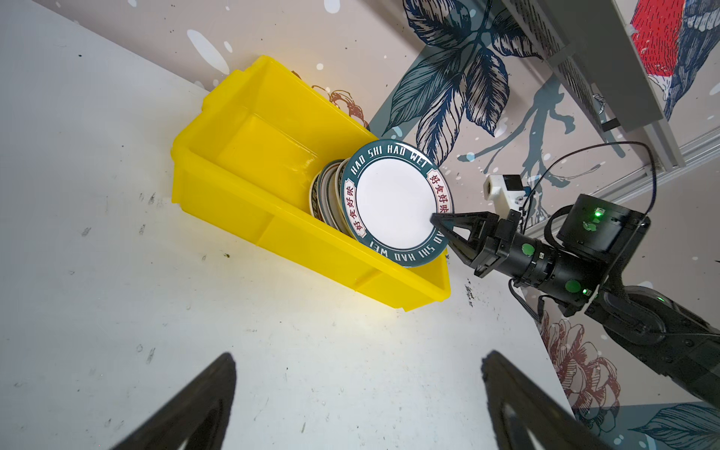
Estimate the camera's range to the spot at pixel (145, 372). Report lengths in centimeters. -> 21.1 centimeters
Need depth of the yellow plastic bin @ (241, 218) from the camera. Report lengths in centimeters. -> 28.4 centimeters
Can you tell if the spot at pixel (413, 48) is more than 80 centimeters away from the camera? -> Nope
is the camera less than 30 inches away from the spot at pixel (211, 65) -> Yep
